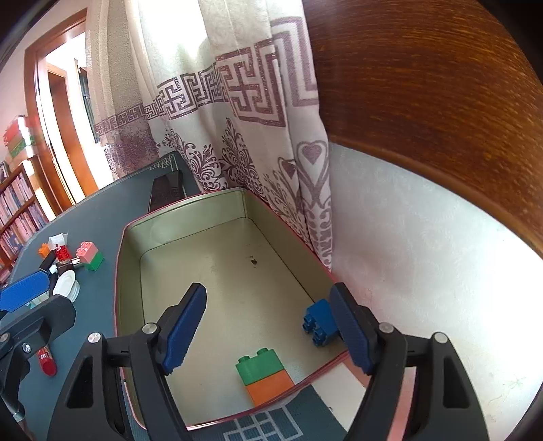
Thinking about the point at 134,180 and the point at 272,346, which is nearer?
the point at 272,346

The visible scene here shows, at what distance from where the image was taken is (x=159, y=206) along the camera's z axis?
0.361m

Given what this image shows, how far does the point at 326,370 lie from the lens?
109mm

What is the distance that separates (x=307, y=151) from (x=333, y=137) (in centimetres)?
1.6

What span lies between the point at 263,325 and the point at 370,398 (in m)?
0.159

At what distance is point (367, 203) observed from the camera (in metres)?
0.114

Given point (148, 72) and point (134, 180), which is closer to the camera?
point (148, 72)

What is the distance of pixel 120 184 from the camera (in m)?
0.511

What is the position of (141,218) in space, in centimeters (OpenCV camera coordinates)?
(-16.7, -1.8, 24.0)

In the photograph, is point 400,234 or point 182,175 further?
point 182,175

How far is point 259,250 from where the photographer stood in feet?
0.867

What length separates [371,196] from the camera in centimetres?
10.9

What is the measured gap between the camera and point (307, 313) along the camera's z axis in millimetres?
166

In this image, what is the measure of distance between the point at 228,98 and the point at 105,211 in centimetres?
47.5

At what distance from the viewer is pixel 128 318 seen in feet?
0.509

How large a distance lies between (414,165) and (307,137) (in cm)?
5.6

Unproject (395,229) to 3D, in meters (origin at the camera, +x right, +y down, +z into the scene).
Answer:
(0.072, -0.001, 0.103)
